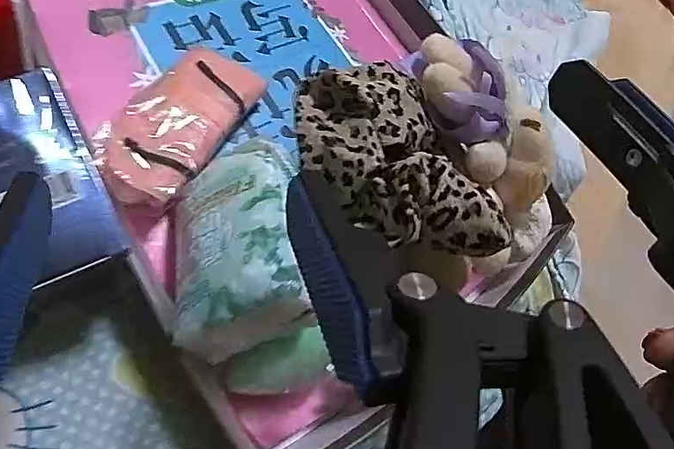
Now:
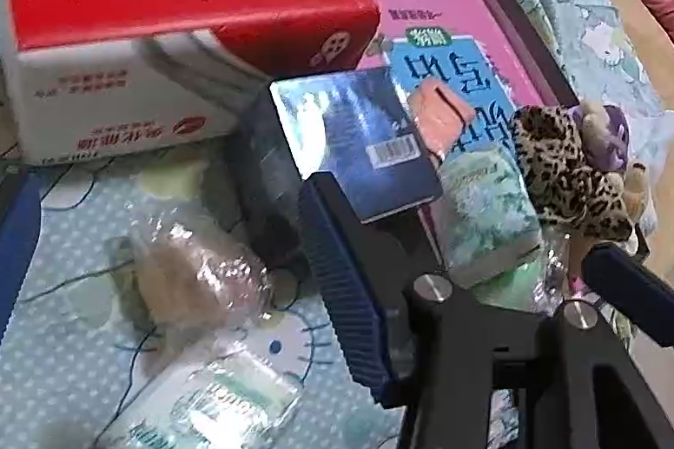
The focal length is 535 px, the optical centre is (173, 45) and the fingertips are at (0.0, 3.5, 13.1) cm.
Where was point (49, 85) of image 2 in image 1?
out of view
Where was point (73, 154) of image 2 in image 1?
out of view
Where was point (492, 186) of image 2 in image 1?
[237, 216]
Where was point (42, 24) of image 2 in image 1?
out of view
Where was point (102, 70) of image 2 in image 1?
out of view
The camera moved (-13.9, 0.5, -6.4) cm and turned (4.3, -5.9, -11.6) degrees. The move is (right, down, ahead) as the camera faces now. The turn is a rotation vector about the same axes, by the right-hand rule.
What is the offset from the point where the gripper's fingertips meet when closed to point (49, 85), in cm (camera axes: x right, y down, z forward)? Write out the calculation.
Same point in image 1: out of view, so can't triangulate
Depth ≈ 20.6 cm
Right of the camera = (x - centre x) · depth / focal length = (49 - 173) · 20.6 / 535 = -4.8 cm
Down from the camera = (y - centre y) · depth / focal length = (85 - 45) · 20.6 / 535 = 1.5 cm
From the fingertips = (right, down, depth) - fingertips = (-4.8, 1.5, 20.6) - (0.0, 3.5, 13.1) = (-4.8, -2.0, 7.5) cm
Would closing now pinch that exact spot? no
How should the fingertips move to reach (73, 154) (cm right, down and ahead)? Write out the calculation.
Same point in image 1: out of view, so can't triangulate
Depth ≈ 24.7 cm
Right of the camera ≈ -4.7 cm
Down from the camera ≈ 5.2 cm
From the fingertips = (right, down, depth) - fingertips = (-4.7, 5.2, 24.7) - (0.0, 3.5, 13.1) = (-4.7, 1.7, 11.6) cm
Would closing now pinch that exact spot? no
